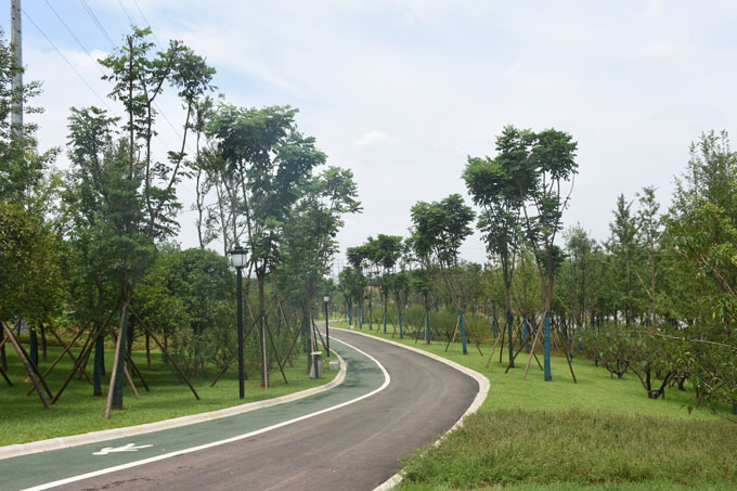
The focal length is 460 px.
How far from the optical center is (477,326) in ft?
153

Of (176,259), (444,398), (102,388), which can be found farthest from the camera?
(176,259)

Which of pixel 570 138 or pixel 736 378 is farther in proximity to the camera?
pixel 570 138

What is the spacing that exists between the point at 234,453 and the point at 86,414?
7646mm

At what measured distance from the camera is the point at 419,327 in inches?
2007

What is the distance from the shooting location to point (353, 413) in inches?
589

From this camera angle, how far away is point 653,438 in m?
9.53

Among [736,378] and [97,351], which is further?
[97,351]

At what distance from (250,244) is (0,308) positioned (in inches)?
411

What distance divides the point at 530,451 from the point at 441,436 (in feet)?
9.76

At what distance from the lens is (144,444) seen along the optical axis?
10461 millimetres

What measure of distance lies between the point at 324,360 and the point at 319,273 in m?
7.40

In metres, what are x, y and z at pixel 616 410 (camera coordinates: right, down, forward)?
(8.38, 5.57, 15.70)

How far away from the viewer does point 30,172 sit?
20.3 m

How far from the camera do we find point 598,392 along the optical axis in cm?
2088

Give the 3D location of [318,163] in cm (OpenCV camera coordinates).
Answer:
(-267, -436, 2456)

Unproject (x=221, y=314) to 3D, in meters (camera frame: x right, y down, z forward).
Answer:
(-8.36, 3.95, 26.41)

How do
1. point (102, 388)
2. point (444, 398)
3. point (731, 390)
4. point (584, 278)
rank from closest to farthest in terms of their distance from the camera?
1. point (731, 390)
2. point (444, 398)
3. point (102, 388)
4. point (584, 278)

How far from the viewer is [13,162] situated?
18203 millimetres

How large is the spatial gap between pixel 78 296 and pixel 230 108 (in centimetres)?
1091

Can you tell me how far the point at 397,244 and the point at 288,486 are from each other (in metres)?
45.7

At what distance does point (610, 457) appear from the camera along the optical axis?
7.84 metres

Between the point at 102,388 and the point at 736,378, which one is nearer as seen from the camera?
the point at 736,378
